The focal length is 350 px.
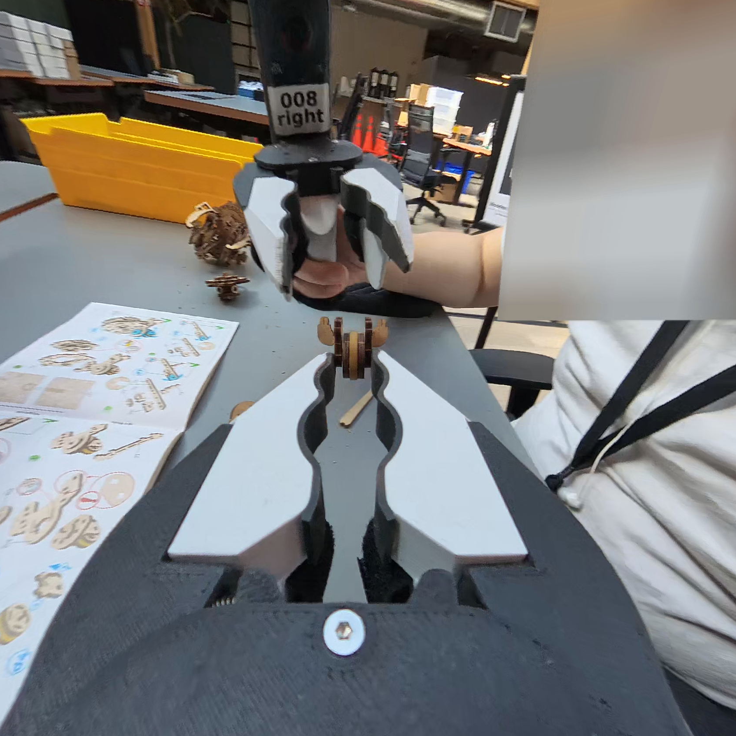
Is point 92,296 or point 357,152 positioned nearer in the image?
point 357,152

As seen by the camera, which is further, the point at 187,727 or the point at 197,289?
the point at 197,289

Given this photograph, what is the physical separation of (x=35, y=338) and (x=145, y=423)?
0.149 m

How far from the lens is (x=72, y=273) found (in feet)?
1.256

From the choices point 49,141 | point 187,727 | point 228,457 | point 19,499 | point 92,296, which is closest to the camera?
point 187,727

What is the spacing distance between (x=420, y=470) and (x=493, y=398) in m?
0.284

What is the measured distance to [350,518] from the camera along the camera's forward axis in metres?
0.213

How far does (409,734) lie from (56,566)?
7.85 inches

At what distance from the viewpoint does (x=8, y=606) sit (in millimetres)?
142

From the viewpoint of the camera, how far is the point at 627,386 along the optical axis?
0.301 m

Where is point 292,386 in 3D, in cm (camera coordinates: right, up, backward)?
(-2.4, -0.6, -11.0)

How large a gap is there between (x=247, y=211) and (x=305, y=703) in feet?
0.680

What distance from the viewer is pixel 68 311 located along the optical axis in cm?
32.8

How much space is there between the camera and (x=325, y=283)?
0.915 feet

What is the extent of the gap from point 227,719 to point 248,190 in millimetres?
230

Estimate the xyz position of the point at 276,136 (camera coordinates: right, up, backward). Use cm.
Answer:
(-6.7, 16.5, -26.1)

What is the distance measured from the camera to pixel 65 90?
8.539 ft

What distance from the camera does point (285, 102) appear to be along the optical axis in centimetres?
24.2

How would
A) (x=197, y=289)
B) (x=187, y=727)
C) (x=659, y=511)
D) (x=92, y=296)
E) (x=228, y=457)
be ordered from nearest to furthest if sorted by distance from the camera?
(x=187, y=727), (x=228, y=457), (x=659, y=511), (x=92, y=296), (x=197, y=289)

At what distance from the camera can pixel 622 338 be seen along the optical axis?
329 mm

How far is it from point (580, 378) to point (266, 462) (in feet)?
1.197

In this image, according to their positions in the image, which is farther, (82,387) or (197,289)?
(197,289)

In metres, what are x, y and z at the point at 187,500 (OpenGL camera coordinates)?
(-0.038, -0.028, -0.071)
